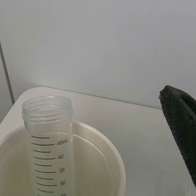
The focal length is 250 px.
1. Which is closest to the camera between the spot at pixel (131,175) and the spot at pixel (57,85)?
spot at pixel (131,175)
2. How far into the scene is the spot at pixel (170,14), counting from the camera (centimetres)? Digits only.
23.8
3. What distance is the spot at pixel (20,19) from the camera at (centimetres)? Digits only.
26.9
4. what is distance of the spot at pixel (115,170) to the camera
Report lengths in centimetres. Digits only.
14.7
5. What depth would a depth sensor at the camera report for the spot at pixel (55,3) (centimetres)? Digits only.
24.9
